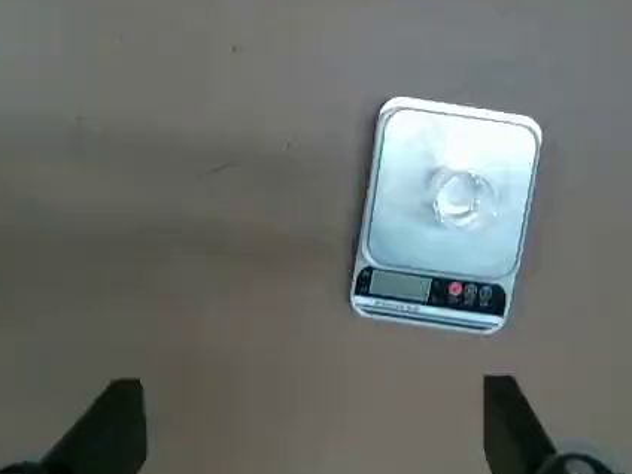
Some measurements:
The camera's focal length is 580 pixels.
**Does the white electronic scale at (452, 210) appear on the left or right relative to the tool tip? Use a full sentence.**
The white electronic scale at (452, 210) lies to the gripper's right.

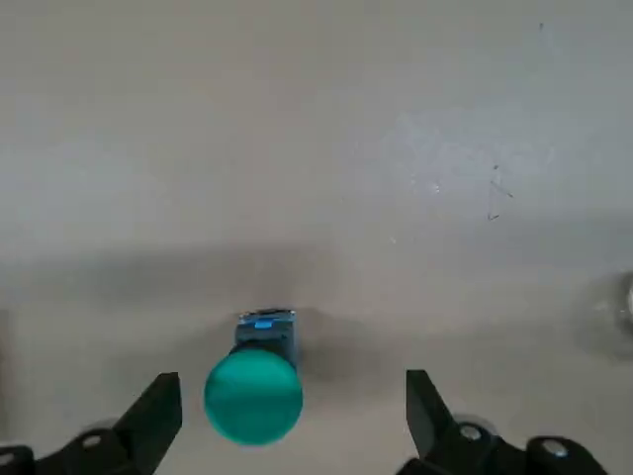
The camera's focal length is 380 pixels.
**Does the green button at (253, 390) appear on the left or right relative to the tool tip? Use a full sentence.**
The green button at (253, 390) lies to the gripper's left.

